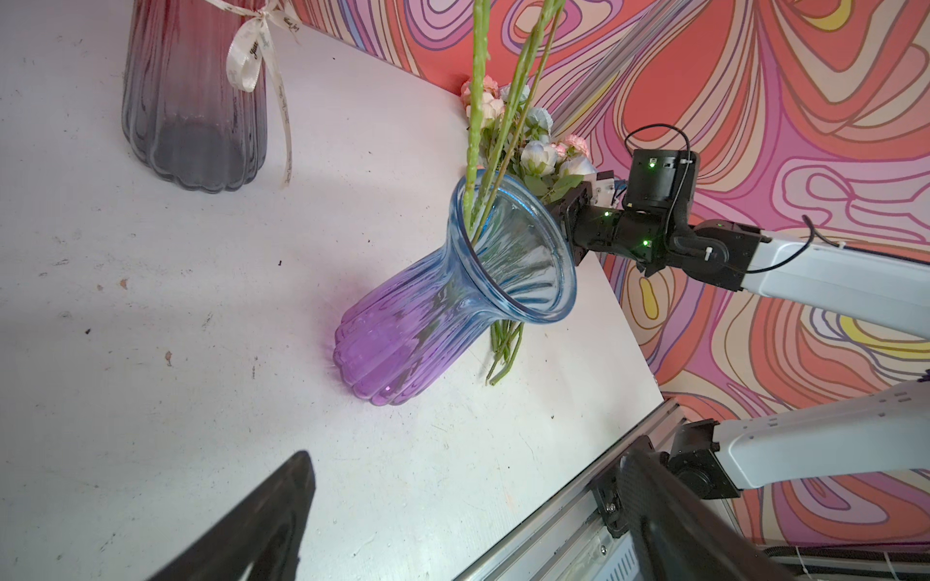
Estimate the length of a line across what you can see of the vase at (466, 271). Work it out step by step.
True size ≈ 21.6 cm
Opposite edges: (335, 341), (556, 225)
Size in pixels = √((556 − 335)² + (341 − 225)²) = 250 px
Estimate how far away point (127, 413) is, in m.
0.221
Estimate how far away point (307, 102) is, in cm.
43.8
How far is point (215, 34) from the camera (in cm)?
21.5
